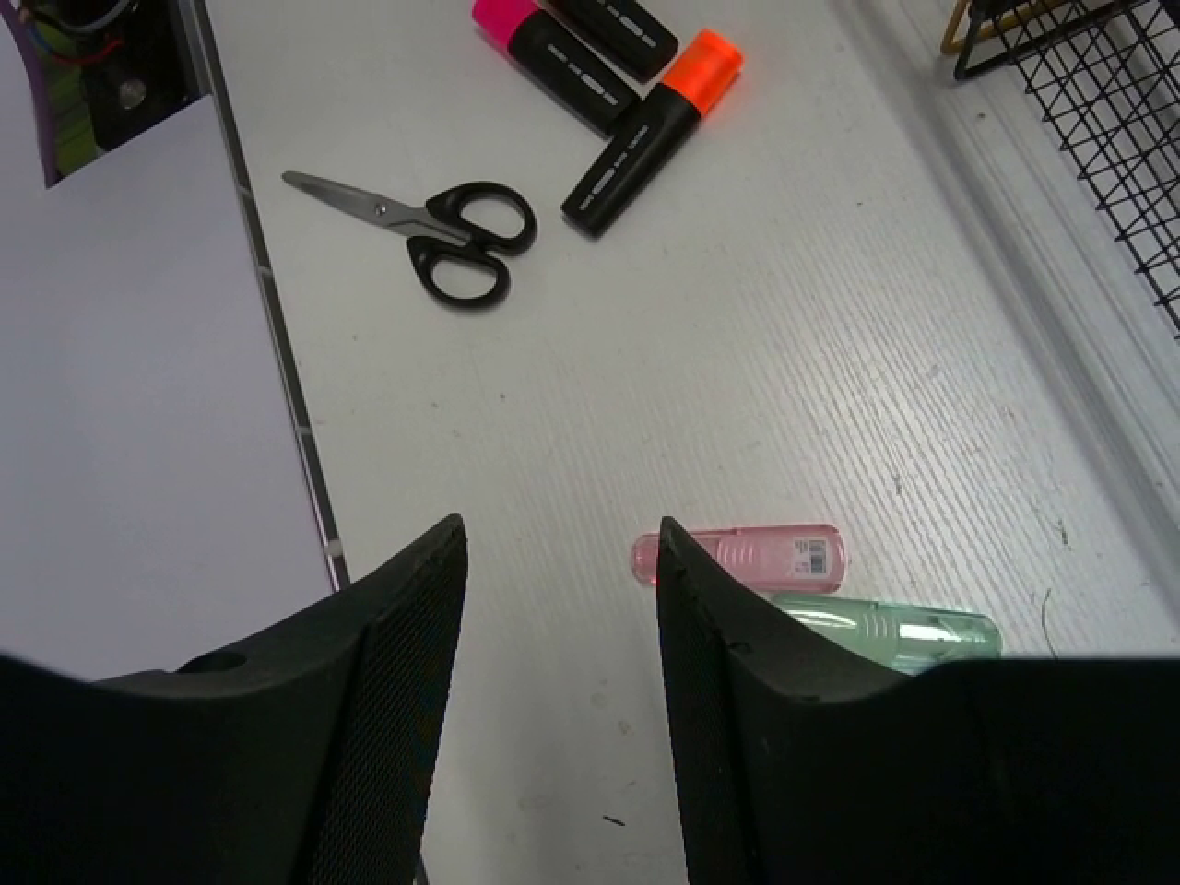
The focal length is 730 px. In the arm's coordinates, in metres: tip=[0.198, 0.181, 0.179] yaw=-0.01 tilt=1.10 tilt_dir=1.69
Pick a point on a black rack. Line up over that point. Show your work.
Black rack: at (1096, 63)
Going straight down, the gripper lands at: (673, 566)
Error right in the picture ≈ 0.179 m
Error up in the picture ≈ 0.204 m
Picture right, in the arm's axes = (cos(yaw), sin(yaw)) = (cos(-0.01), sin(-0.01)) = (1.000, -0.010)
Picture up, in the arm's axes = (-sin(yaw), cos(yaw)) = (0.010, 1.000)
Move = error right × picture right + error up × picture up = 0.179 × (1.000, -0.010) + 0.204 × (0.010, 1.000) = (0.181, 0.202) m
Target = tip + move = (0.198, 0.181) + (0.181, 0.202) = (0.379, 0.383) m
Length of the move = √(0.181² + 0.202²) = 0.271 m
Lined up before the move (within 0.02 m)? 0.271 ≥ 0.02, so no
